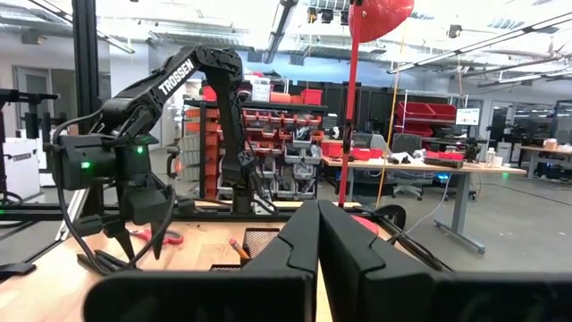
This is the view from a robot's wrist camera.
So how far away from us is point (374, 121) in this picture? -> That's 416.7 centimeters.
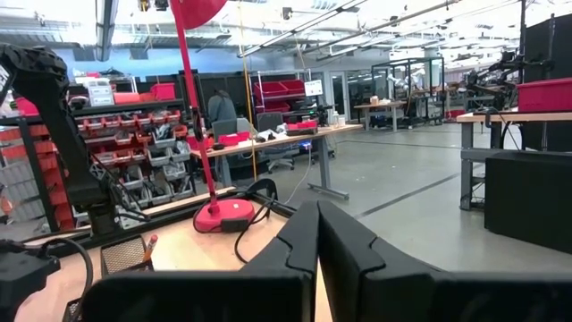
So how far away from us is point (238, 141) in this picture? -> That's 247.4 centimeters.
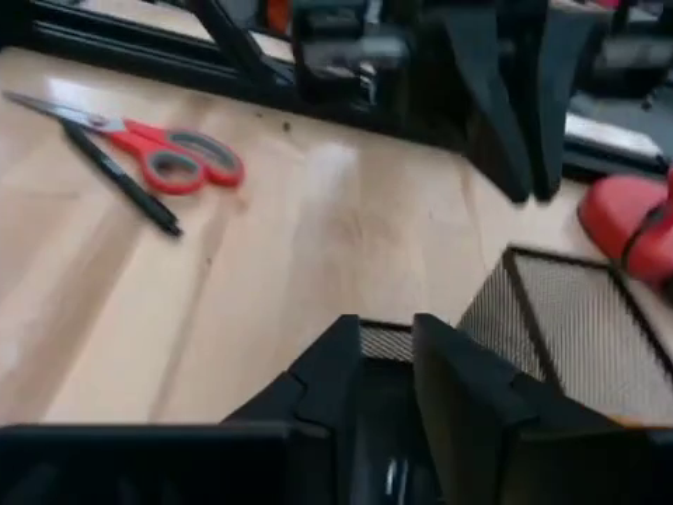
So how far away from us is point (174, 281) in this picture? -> That's 25.0 centimeters.
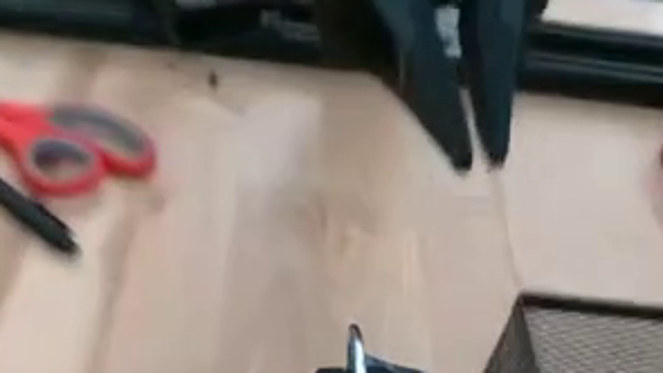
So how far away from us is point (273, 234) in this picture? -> That's 34.6 centimeters.
